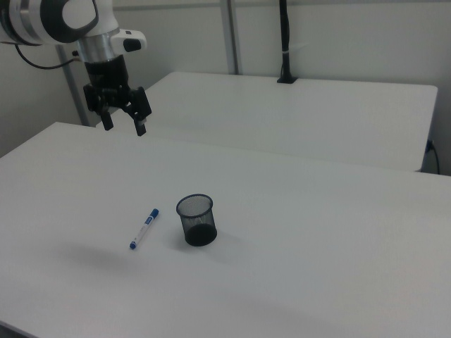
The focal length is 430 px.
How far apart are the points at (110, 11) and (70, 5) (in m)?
0.113
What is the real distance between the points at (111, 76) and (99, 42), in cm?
6.8
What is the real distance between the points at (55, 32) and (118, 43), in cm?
13.3
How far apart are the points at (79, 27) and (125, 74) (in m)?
0.155
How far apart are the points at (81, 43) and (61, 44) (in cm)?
7.4
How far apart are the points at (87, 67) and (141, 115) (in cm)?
13.6
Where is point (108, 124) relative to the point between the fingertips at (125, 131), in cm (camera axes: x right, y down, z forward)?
-4.0, -1.5, 1.4
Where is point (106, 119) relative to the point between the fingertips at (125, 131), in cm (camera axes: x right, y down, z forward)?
-4.4, -2.6, 0.4
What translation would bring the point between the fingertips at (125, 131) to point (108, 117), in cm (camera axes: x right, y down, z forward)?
-4.0, -3.1, 0.8
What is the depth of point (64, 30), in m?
0.686
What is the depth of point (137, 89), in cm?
83.9
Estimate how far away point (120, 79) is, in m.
0.833
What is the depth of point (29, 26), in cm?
68.4
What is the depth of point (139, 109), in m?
0.848
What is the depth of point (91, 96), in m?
0.899
